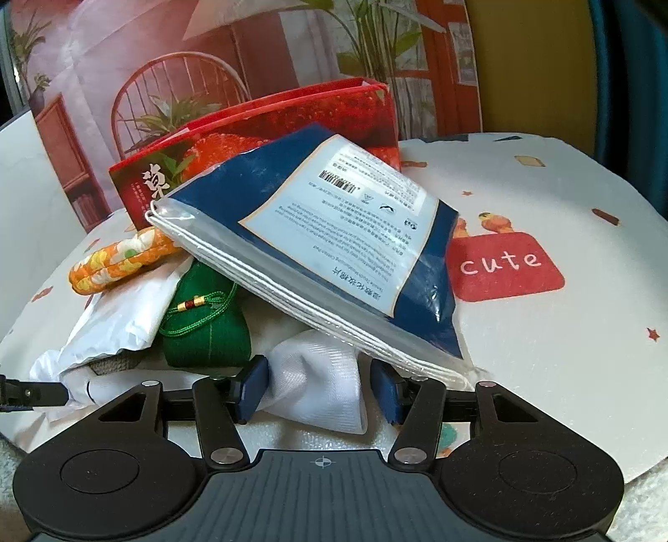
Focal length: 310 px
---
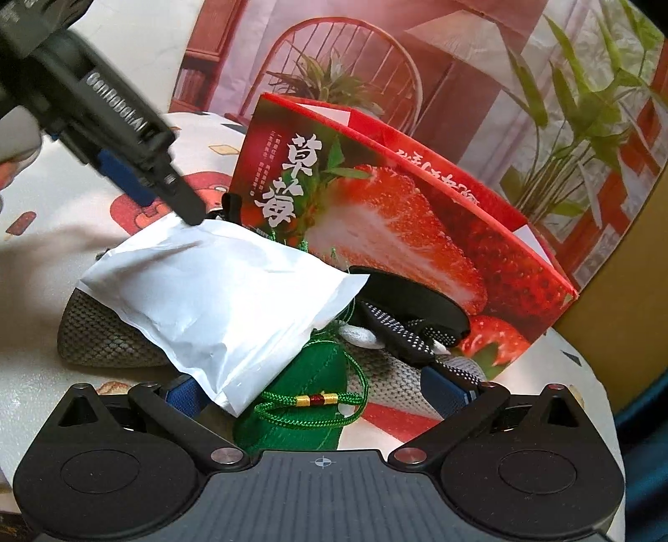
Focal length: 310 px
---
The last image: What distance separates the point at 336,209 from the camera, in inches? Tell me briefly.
9 in from the camera.
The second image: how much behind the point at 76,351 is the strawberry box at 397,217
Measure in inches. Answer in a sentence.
The strawberry box at 397,217 sits 4 in further back.
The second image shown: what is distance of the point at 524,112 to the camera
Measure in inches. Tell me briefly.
Close to 17 in.
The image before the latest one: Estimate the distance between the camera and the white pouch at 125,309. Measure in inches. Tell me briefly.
About 7 in from the camera.
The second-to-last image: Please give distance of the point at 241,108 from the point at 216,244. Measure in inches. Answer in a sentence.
I'd say 16 in.
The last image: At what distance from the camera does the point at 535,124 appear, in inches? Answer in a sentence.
It's about 17 in away.
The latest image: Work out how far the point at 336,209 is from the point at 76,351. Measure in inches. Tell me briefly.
About 8 in.
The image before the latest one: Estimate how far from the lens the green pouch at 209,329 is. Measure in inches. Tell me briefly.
7 in.
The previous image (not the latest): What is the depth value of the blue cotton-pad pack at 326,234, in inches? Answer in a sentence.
The depth is 6 in.
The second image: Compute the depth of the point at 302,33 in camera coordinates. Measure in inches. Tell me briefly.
Estimated at 21 in.
